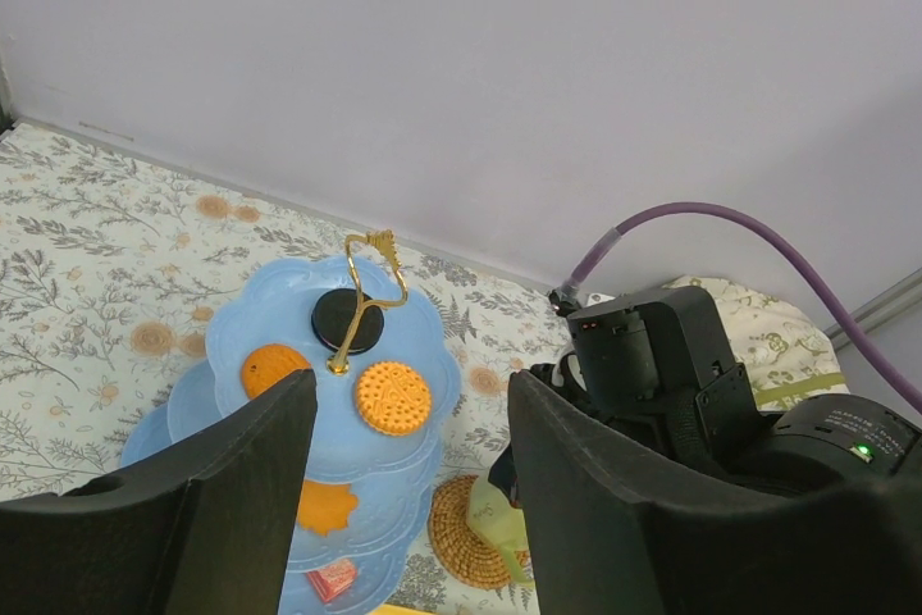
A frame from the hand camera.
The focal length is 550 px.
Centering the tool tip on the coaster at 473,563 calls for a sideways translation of 2.0 in right.
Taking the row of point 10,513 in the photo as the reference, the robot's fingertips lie above it.
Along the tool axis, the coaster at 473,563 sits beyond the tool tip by 2.6 in.
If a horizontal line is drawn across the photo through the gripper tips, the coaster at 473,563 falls below it.
